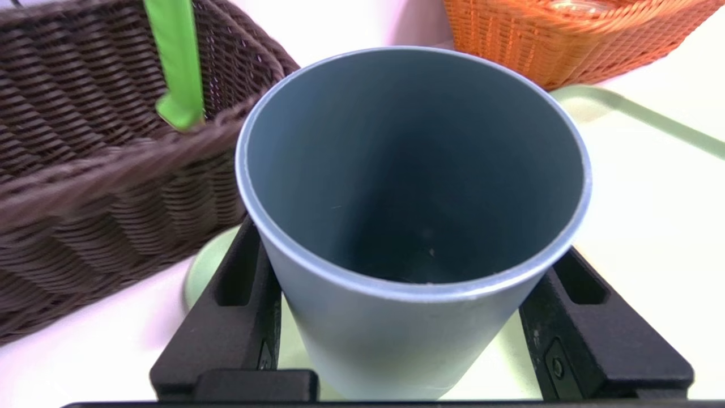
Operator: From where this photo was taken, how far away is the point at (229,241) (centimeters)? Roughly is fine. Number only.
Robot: 22
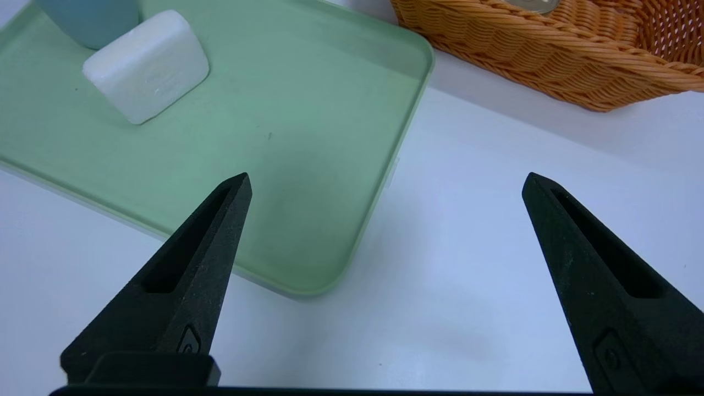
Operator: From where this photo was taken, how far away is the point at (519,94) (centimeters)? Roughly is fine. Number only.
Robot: 34
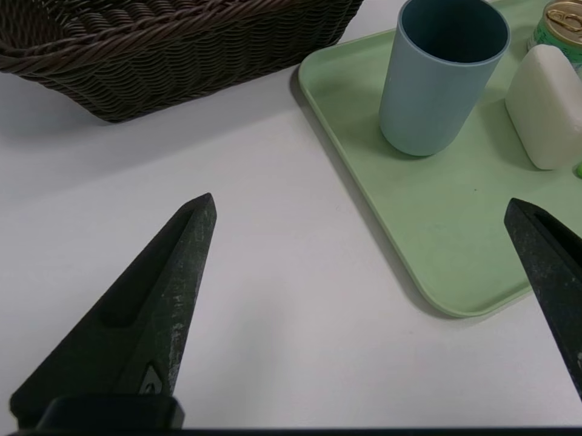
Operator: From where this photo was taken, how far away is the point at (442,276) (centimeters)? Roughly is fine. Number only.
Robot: 27
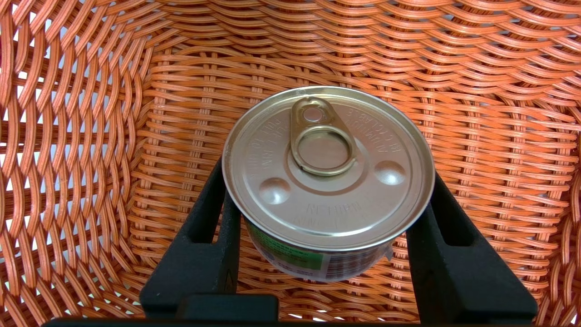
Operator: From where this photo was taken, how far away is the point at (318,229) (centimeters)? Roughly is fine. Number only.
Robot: 8
